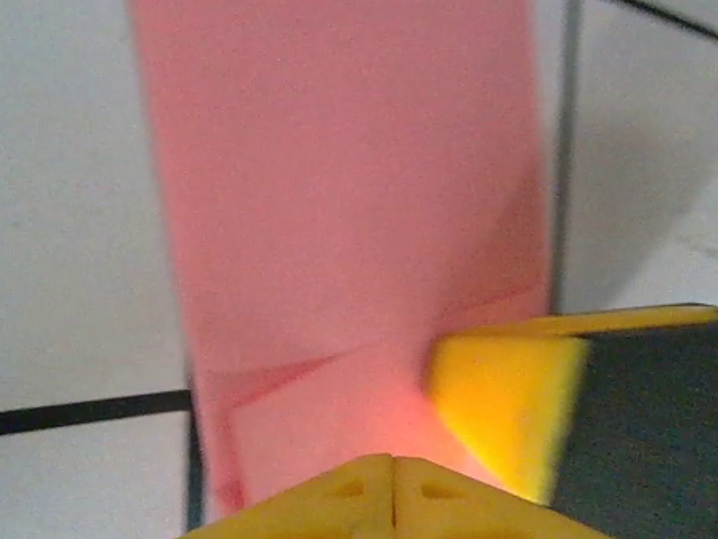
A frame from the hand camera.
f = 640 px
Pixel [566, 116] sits 168 mm from the camera.
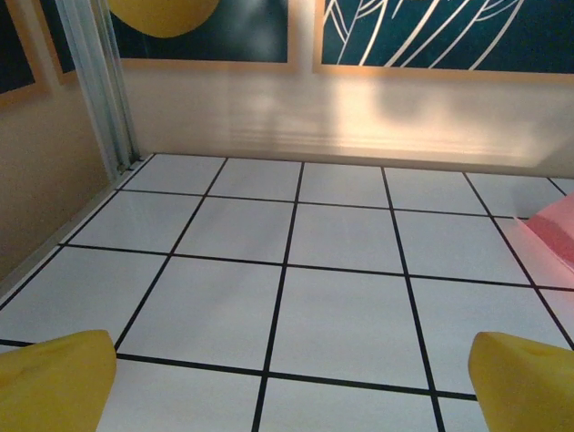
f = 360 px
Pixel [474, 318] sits 257 mm from the camera.
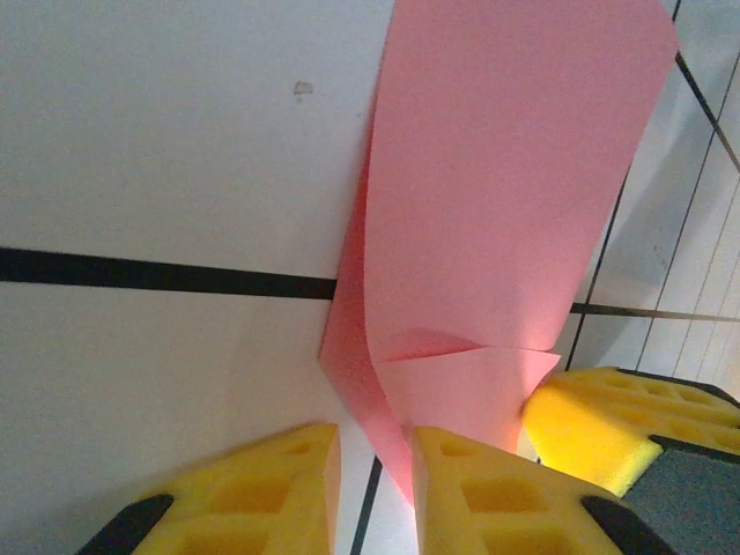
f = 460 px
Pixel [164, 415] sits 69 mm from the camera.
